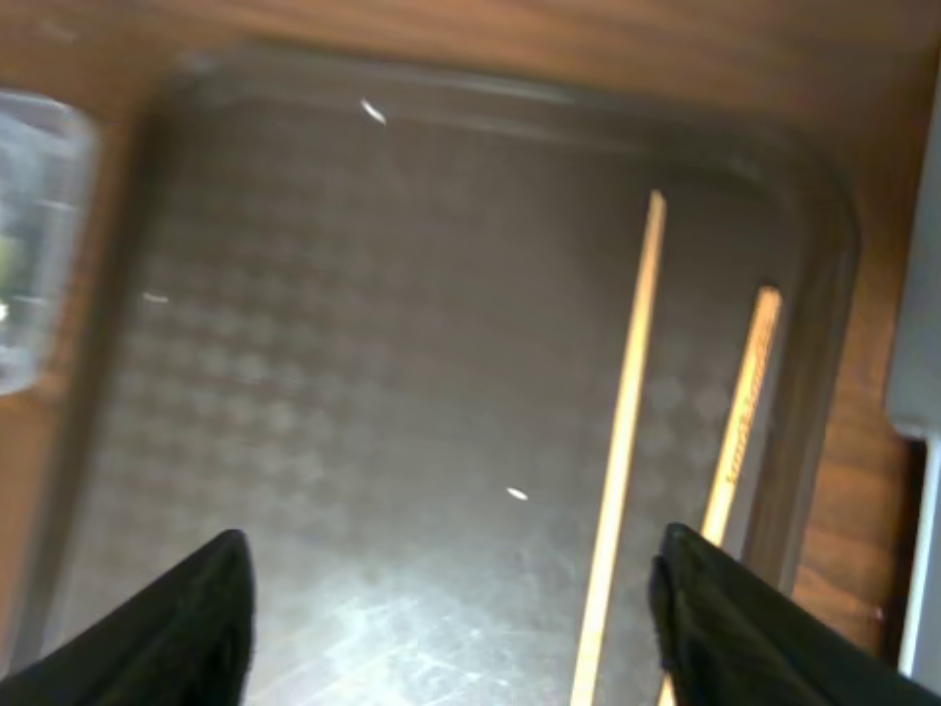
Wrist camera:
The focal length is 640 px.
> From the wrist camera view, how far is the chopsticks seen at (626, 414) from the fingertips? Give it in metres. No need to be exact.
0.17 metres
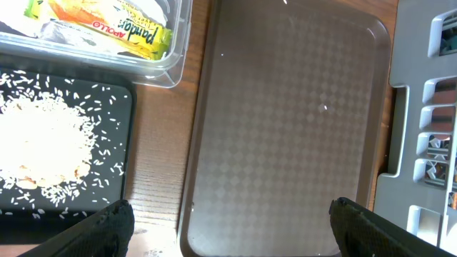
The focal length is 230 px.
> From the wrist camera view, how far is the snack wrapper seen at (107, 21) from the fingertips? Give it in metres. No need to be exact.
0.26 metres
